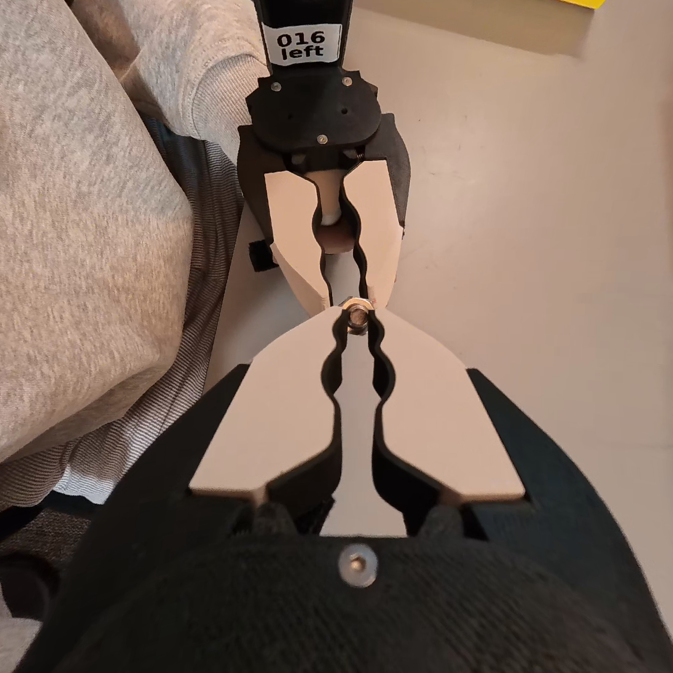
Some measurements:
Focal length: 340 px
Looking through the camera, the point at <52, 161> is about 7.8 inches away.
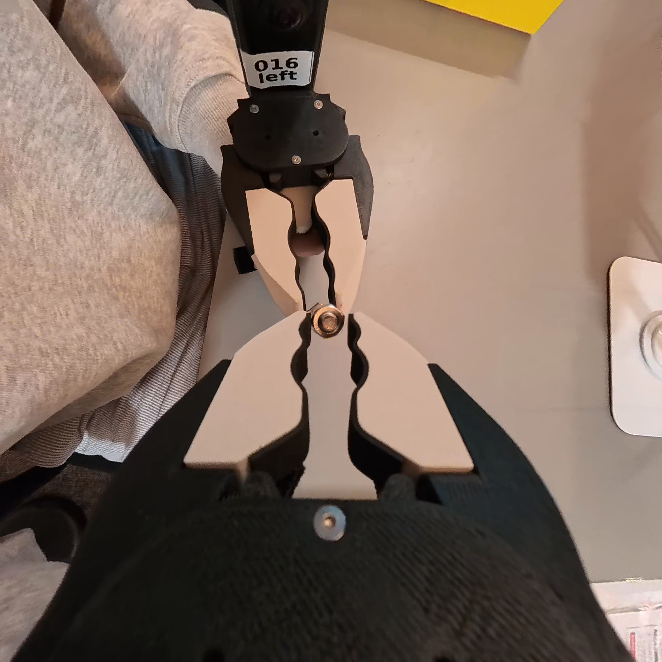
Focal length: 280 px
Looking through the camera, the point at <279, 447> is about 2.7 inches away.
